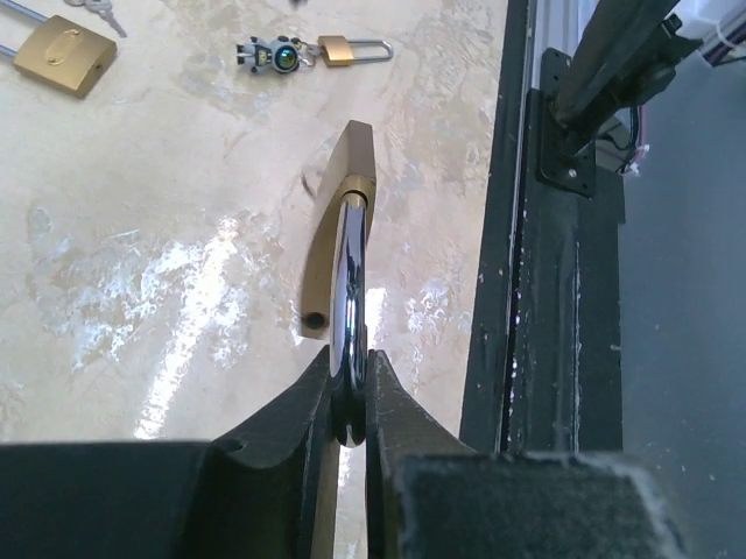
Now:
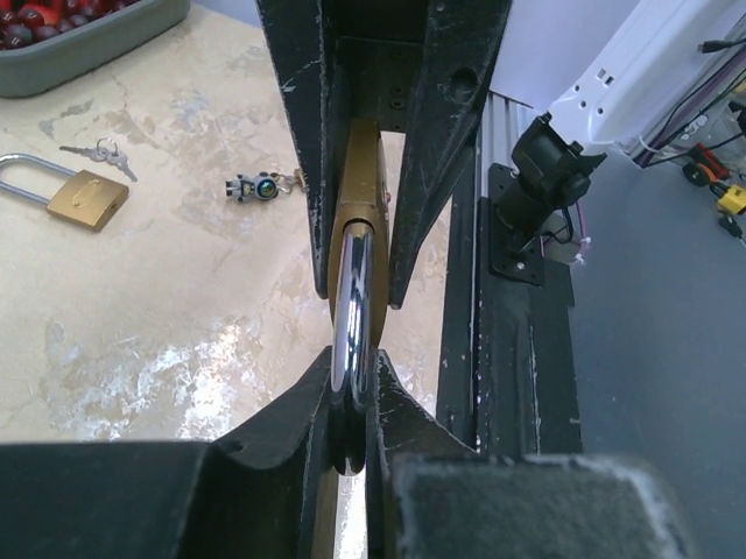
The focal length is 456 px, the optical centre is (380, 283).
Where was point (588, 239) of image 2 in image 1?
[646, 147]
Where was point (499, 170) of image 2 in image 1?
[554, 57]
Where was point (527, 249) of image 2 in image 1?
[582, 154]
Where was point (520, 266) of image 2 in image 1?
[572, 173]
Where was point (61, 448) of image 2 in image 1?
on the gripper
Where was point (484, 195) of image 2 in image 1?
[535, 86]
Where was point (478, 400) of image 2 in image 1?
[517, 320]
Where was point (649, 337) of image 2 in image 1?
[700, 262]
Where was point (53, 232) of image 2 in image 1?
[24, 95]
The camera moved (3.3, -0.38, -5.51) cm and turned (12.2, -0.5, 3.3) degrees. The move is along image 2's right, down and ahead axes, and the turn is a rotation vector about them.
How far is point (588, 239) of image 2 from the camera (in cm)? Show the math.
Match in image 1: (646, 147)
Lens distortion: small
With the camera's turn undone = (646, 147) rotated by (-12.2, 0.5, -3.3) degrees = (635, 233)
Parallax in x = 635 - 588 = 47 px
Pixels from centre = 635 - 380 = 255 px
Depth = (focal length * move right - pixels from centre * move ahead) / parallax = (456 * 3.3 - 255 * (-5.51)) / 47 = (1504.8 - (-1405.05)) / 47 = 2909.85 / 47 = 61.9 cm
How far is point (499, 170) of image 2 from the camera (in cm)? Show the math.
Match in image 1: (554, 57)
Lens distortion: small
With the camera's turn undone = (554, 57) rotated by (-12.2, 0.5, -3.3) degrees = (535, 159)
Parallax in x = 535 - 499 = 36 px
Pixels from centre = 535 - 380 = 155 px
Depth = (focal length * move right - pixels from centre * move ahead) / parallax = (456 * 3.3 - 155 * (-5.51)) / 36 = (1504.8 - (-854.05)) / 36 = 2358.85 / 36 = 65.5 cm
